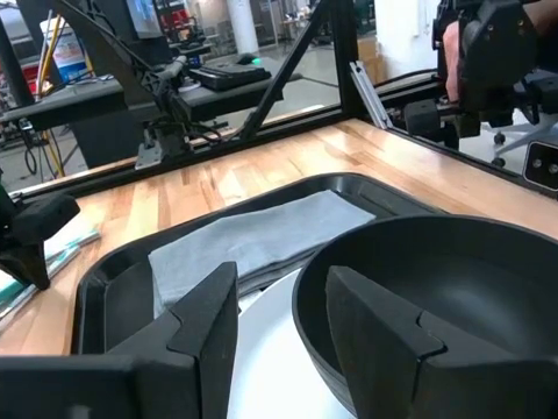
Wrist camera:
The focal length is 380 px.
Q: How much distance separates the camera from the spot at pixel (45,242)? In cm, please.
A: Around 52.9 cm.
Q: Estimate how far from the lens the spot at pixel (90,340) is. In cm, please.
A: Around 31.2 cm.
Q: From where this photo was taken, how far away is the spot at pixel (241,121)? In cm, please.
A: Around 79.6 cm.
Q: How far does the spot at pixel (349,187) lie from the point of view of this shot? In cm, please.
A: Around 48.2 cm.
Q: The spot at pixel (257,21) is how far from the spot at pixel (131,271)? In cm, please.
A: Around 395.5 cm.
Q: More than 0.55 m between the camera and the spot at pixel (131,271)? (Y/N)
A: N.
